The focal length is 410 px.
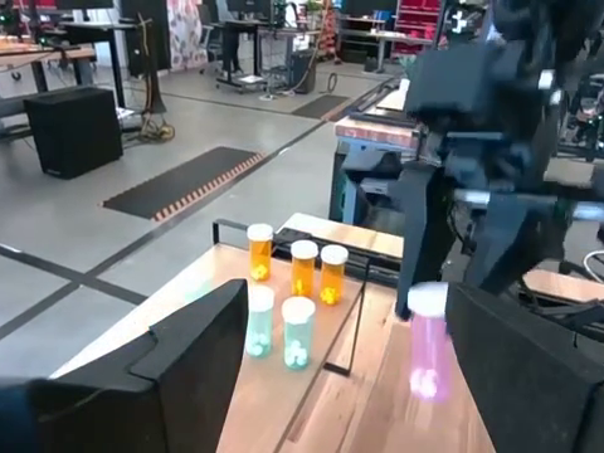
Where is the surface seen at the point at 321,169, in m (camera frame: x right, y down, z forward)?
(0.171, -0.490, 3.502)

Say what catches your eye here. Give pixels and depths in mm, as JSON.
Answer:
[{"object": "pink bottle", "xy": [428, 356], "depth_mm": 200}]

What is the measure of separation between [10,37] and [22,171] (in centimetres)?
107.9

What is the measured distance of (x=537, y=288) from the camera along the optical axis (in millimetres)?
715

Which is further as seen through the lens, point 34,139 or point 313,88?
point 313,88

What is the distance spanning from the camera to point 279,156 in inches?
147.62

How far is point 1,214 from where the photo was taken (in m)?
2.61

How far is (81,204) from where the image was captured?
9.122ft

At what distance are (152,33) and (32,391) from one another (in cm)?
517.5

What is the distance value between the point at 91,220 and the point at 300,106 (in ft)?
10.99

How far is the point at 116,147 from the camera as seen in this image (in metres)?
3.50

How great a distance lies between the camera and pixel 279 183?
320.3 cm

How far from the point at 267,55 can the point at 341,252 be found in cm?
620.1

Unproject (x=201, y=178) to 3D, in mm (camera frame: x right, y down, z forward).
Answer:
(-784, -381, 3251)

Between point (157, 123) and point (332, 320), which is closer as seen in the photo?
point (332, 320)

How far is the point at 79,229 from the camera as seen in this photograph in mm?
2496

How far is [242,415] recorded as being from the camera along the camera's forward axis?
0.32m

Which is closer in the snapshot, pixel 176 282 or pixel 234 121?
pixel 176 282
